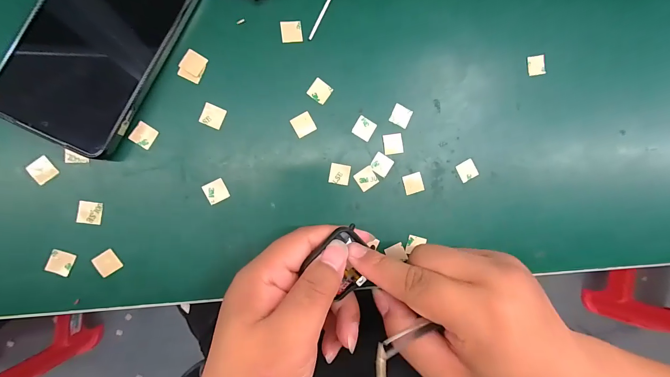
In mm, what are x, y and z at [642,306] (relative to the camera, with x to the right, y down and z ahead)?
(915, 352, 912)

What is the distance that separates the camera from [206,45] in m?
0.222

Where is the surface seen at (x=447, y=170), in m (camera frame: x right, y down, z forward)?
(0.092, -0.015, 0.249)

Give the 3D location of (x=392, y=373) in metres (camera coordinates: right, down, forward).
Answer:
(0.040, 0.128, 0.212)

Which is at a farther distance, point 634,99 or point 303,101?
point 634,99

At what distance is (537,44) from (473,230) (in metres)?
0.166

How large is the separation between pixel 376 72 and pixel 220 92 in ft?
0.389

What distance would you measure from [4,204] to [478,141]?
34.4 centimetres

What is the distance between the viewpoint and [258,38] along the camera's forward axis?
0.747 feet

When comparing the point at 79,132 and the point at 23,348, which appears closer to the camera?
the point at 79,132

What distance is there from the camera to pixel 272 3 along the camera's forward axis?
226mm

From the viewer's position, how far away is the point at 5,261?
8.12 inches

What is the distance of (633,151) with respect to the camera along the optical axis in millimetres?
273

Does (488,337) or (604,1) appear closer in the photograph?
(488,337)

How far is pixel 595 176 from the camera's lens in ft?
0.891

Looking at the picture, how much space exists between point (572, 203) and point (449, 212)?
11.5 cm

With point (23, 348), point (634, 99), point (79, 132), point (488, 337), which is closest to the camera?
point (488, 337)

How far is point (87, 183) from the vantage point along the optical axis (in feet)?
0.707

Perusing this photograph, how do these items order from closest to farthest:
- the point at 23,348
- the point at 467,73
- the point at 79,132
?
the point at 79,132
the point at 467,73
the point at 23,348

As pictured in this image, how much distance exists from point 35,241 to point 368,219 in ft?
0.762

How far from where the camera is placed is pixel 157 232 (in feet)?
0.728

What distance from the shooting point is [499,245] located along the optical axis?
0.253 meters

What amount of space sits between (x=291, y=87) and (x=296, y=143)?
4.2 centimetres
